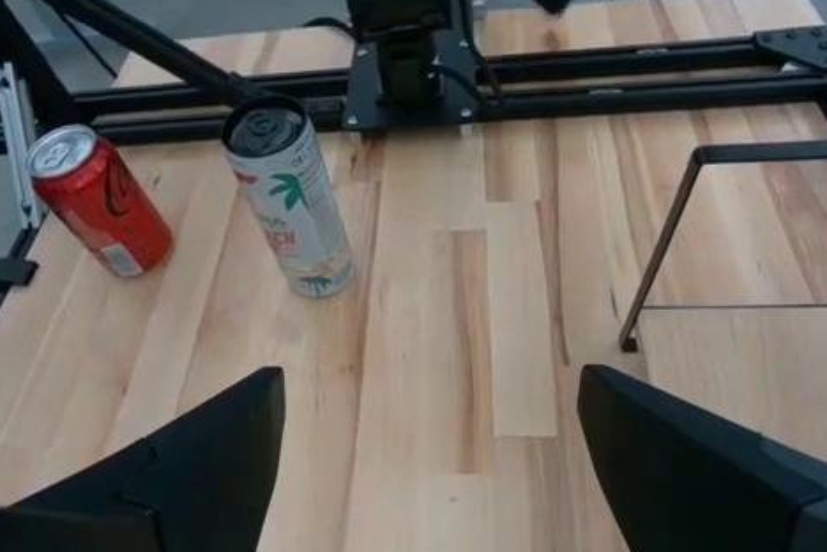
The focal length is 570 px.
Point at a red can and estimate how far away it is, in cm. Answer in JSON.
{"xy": [98, 197], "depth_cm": 43.5}
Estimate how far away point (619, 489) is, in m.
0.09
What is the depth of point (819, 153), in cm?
24.9
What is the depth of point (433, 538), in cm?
35.1
